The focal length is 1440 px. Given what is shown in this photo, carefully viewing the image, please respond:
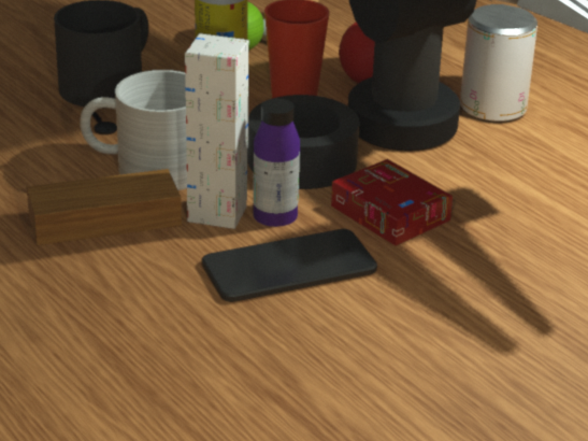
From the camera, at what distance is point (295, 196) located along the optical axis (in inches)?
53.78

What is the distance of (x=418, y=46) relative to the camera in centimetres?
146.6

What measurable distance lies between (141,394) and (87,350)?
0.07m

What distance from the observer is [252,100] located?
5.226 feet

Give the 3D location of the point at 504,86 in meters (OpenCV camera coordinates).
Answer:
(0.225, -0.143, 1.537)

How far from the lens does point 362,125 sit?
1508 millimetres

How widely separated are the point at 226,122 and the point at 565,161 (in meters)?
0.39

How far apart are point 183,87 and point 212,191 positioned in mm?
152

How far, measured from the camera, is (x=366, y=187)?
1.38 m

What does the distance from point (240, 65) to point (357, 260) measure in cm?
20.6

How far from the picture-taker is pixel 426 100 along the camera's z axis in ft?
4.94

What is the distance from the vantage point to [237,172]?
4.395 ft

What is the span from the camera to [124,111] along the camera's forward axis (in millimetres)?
1392

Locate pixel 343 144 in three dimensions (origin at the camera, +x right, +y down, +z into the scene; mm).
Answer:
(49, -75, 1424)

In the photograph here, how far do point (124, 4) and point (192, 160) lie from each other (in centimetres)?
32.5

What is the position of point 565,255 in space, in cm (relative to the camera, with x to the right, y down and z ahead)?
(25.4, 3.3, 134.3)

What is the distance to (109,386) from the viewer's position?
1161mm

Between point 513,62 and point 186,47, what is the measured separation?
40.2cm
